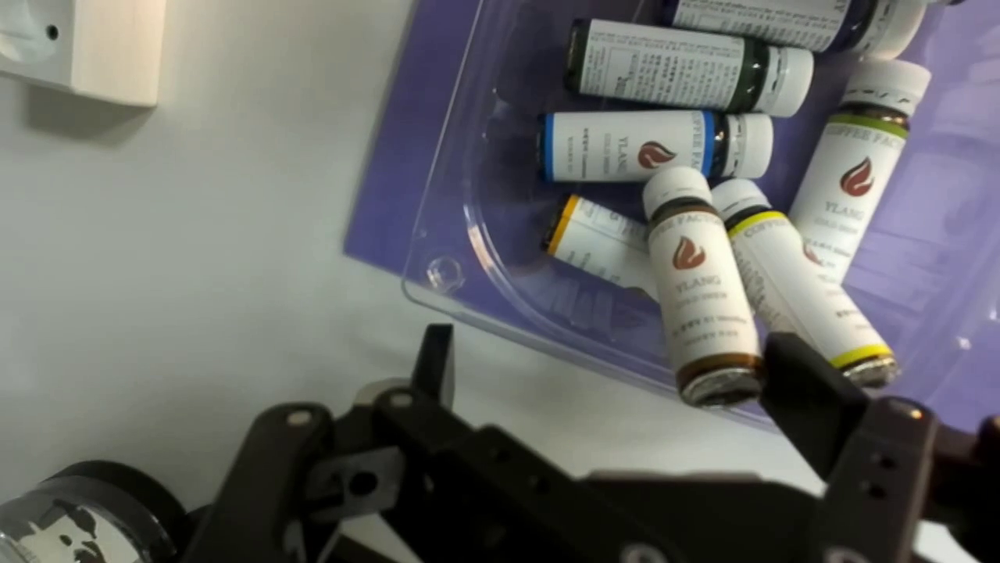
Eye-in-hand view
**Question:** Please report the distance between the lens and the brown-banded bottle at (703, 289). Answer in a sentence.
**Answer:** The distance from the camera to the brown-banded bottle at (703, 289) comes out to 16.4 cm.

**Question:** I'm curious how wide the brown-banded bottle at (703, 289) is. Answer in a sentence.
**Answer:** In reality, the brown-banded bottle at (703, 289) is 2.4 cm wide.

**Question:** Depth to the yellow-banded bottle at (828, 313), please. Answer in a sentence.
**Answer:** From the viewpoint of this photo, the yellow-banded bottle at (828, 313) is 16.1 cm away.

